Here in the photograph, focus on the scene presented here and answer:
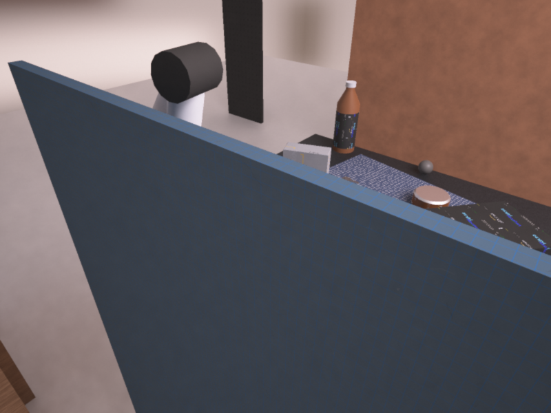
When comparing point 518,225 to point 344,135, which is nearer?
point 518,225

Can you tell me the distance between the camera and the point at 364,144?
1.432 meters

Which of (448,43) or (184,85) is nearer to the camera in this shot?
(184,85)

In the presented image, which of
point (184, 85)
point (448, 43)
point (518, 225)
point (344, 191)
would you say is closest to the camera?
point (344, 191)

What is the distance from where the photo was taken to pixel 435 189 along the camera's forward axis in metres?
0.929

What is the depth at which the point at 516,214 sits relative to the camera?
0.852 m

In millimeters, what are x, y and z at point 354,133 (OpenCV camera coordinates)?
(240, -223, 1149)

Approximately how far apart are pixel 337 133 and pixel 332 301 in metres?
0.904

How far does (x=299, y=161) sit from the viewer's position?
788 millimetres

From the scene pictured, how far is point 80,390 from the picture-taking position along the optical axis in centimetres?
150.0

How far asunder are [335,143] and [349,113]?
0.110 metres

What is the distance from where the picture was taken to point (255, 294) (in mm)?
390

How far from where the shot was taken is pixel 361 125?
1.406 meters

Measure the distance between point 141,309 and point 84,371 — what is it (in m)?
1.188

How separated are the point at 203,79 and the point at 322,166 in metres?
0.321

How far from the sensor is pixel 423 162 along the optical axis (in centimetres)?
105.0

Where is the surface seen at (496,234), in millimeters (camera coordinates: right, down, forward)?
(463, 58, 789)
